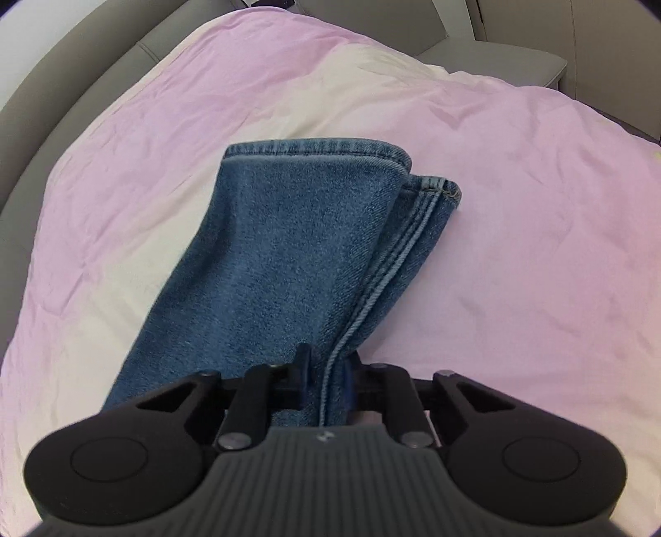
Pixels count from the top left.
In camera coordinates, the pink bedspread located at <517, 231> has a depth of 170 mm.
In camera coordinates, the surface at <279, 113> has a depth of 338 mm.
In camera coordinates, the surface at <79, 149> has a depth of 480 mm.
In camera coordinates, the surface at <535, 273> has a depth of 155 mm.
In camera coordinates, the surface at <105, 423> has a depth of 53 mm.
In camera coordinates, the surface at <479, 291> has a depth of 165 mm.
